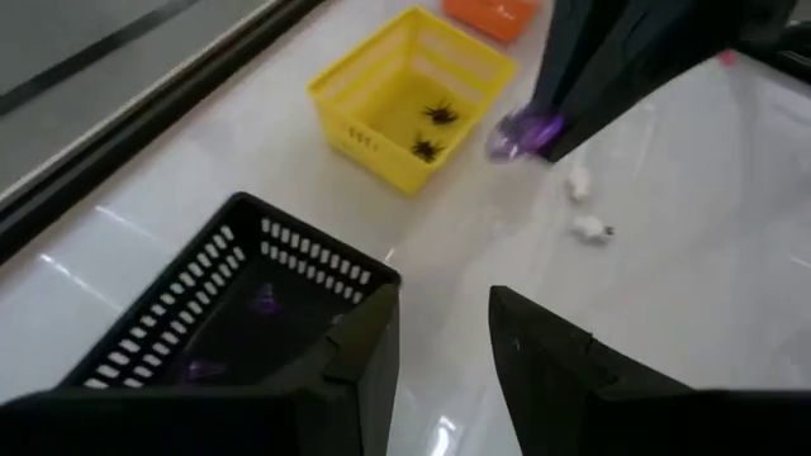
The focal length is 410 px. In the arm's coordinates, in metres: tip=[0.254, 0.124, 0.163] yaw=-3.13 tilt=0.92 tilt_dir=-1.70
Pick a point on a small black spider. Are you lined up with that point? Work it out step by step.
Small black spider: at (444, 115)
Going straight down, the gripper lands at: (378, 408)
Gap right in the picture ≈ 0.048 m
Gap up in the picture ≈ 0.246 m
Picture right, in the arm's axes = (cos(yaw), sin(yaw)) = (cos(-3.13), sin(-3.13)) = (-1.000, -0.012)
Picture up, in the arm's axes = (-sin(yaw), cos(yaw)) = (0.012, -1.000)
Move = gap right × picture right + gap up × picture up = 0.048 × (-1.000, -0.012) + 0.246 × (0.012, -1.000) = (-0.045, -0.247) m
Goal = tip + move = (0.254, 0.124) + (-0.045, -0.247) = (0.209, -0.123) m
Length of the move = √((-0.045)² + (-0.247)²) = 0.251 m
Lined up (within 0.02 m)? 0.251 ≥ 0.02, so no
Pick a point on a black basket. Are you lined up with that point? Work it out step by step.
Black basket: at (262, 283)
Going straight down, the gripper lands at: (378, 408)
Gap right in the picture ≈ -0.079 m
Gap up in the picture ≈ 0.072 m
Picture right, in the arm's axes = (cos(yaw), sin(yaw)) = (cos(-3.13), sin(-3.13)) = (-1.000, -0.012)
Picture up, in the arm's axes = (-sin(yaw), cos(yaw)) = (0.012, -1.000)
Move = gap right × picture right + gap up × picture up = -0.079 × (-1.000, -0.012) + 0.072 × (0.012, -1.000) = (0.080, -0.071) m
Goal = tip + move = (0.254, 0.124) + (0.080, -0.071) = (0.334, 0.053) m
Length of the move = √(0.080² + (-0.071)²) = 0.107 m
Lined up (within 0.02 m)? 0.107 ≥ 0.02, so no
